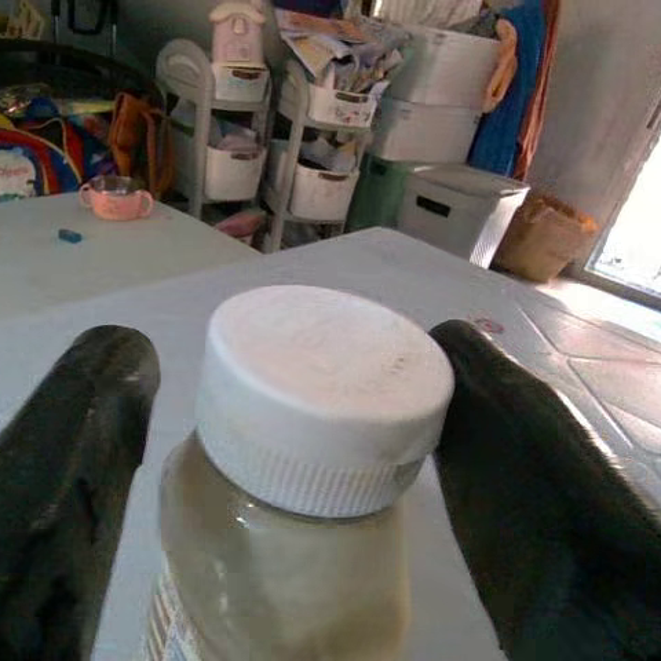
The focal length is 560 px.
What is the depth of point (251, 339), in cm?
7.9
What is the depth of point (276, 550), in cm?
7.8
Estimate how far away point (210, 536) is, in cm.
8.1
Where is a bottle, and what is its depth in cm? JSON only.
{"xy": [291, 511], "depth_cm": 7.5}
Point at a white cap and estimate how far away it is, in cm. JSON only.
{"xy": [321, 393], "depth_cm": 6.9}
